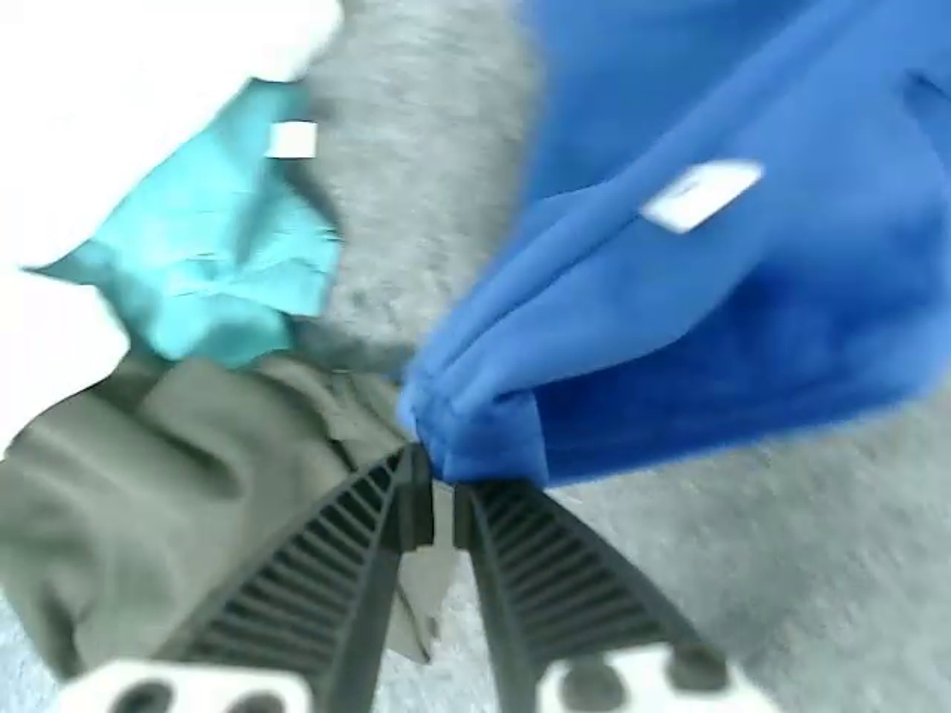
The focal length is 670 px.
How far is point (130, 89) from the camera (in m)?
0.213
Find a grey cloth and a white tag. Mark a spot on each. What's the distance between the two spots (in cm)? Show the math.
Grey cloth: at (146, 486), depth ≈ 23.7 cm
White tag: at (291, 137), depth ≈ 25.0 cm
Offset across the image ≈ 13.6 cm
Depth offset = 25.0 - 23.7 = 1.3 cm
Total distance = √(offset across the image² + depth offset²) = √(13.6² + 1.3²) = 13.7 cm
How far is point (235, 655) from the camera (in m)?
0.080
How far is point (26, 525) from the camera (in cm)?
24.5
